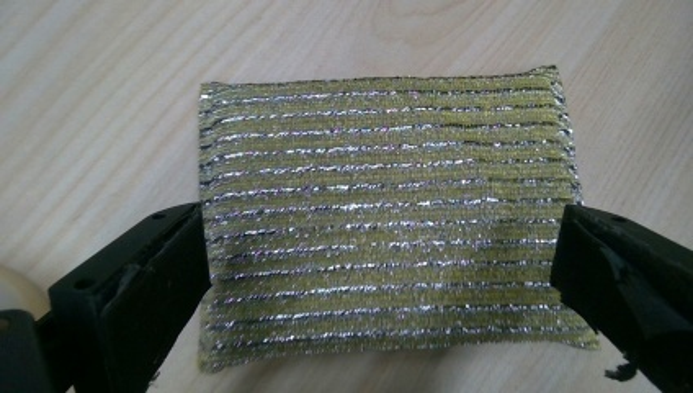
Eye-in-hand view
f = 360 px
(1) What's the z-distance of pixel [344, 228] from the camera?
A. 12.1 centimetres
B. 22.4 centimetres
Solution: A
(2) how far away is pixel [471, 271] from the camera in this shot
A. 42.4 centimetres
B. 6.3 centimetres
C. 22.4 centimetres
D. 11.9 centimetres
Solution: D
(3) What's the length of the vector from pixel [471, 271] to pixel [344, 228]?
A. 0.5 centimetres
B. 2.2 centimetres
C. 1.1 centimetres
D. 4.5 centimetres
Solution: D
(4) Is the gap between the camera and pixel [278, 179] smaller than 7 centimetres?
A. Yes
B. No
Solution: B
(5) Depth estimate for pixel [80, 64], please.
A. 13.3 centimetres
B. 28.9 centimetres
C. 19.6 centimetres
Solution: A
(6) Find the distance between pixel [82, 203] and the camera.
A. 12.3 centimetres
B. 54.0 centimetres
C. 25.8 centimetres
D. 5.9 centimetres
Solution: A
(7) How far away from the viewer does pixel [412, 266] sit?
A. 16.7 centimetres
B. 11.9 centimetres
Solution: B
